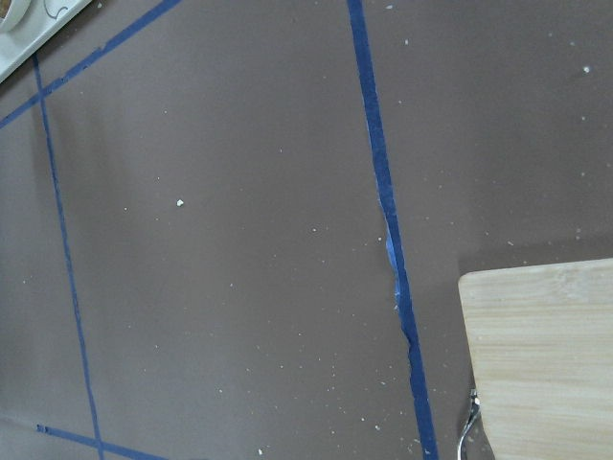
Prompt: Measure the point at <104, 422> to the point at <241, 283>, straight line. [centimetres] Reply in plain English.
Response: The real-world distance between the point at <104, 422> and the point at <241, 283> is approximately 27.5 cm.

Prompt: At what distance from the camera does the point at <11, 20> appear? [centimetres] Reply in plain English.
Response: In camera coordinates, the point at <11, 20> has a depth of 48.1 cm.

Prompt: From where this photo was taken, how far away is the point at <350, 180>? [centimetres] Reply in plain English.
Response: The distance between the lens and the point at <350, 180> is 28.1 cm.

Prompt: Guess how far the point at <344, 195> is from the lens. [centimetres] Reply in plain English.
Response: The point at <344, 195> is at a depth of 28.4 cm.

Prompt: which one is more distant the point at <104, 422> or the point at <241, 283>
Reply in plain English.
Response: Seen from the camera, of the point at <104, 422> and the point at <241, 283> the further one is the point at <104, 422>.

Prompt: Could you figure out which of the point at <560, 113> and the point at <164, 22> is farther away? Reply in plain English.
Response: Measured from the camera, the farther of the point at <560, 113> and the point at <164, 22> is the point at <164, 22>.

